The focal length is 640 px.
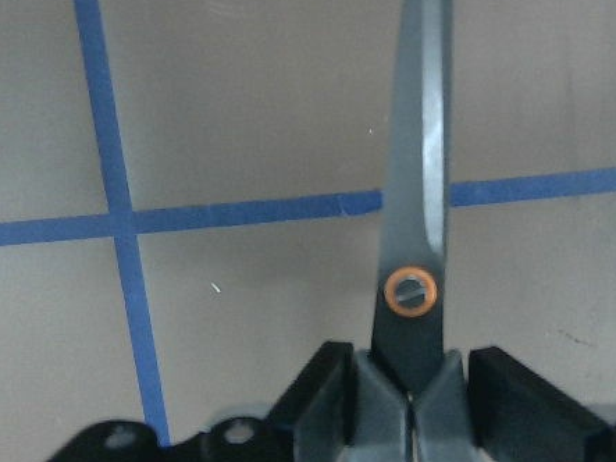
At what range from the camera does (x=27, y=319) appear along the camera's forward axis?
0.276m

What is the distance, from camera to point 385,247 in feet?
0.466

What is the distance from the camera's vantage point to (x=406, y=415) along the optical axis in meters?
0.132

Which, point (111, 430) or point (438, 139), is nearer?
point (111, 430)

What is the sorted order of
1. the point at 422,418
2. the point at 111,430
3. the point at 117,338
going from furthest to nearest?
the point at 117,338
the point at 422,418
the point at 111,430

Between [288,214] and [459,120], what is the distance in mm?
79

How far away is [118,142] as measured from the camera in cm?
26.3

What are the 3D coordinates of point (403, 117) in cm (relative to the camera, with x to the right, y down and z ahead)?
(2.1, -2.5, 14.1)

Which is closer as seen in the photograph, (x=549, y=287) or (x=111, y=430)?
(x=111, y=430)

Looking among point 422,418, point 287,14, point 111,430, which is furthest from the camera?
point 287,14

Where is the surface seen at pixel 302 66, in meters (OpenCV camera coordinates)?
(-0.002, -0.066, 0.255)

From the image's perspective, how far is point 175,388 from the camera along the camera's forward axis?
0.906ft

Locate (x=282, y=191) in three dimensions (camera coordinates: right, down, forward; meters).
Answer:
(-0.010, -0.016, 0.262)

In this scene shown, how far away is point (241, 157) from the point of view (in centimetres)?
26.1

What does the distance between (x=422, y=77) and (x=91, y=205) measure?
0.173 metres

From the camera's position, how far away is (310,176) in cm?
26.0

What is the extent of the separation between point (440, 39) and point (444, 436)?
0.274 ft

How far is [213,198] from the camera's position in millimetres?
264

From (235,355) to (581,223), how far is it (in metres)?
0.153

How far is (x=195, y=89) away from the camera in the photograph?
0.259 m

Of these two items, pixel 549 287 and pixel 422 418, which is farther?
pixel 549 287

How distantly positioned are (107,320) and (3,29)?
12.3 centimetres

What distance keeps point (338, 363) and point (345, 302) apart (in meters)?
0.133
